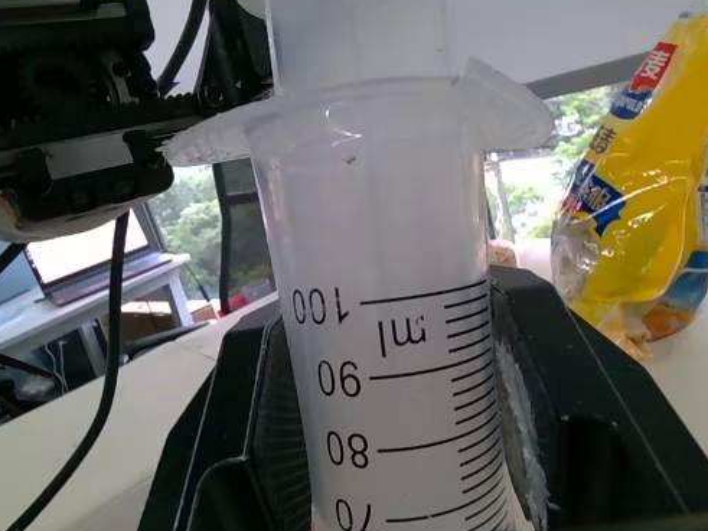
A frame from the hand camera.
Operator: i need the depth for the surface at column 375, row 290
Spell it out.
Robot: seven centimetres
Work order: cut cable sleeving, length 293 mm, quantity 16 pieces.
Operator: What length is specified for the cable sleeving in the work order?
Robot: The specified length is 293 mm.
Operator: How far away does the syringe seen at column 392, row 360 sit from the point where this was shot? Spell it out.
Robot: seven centimetres
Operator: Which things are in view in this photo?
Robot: The photo shows a large plastic syringe, black gripper jaws, a yellow package, a laptop, tables, cables and windows.
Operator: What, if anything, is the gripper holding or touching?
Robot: The gripper appears to be holding a large translucent syringe with black markings.
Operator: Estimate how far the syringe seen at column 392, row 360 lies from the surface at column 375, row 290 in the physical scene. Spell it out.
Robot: one centimetre
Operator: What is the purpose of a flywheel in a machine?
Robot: A flywheel stores rotational energy and helps to keep the machine's speed steady.
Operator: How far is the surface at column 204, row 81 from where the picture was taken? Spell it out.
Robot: fifteen centimetres
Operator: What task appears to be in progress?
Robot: Gripping or handling a syringe.
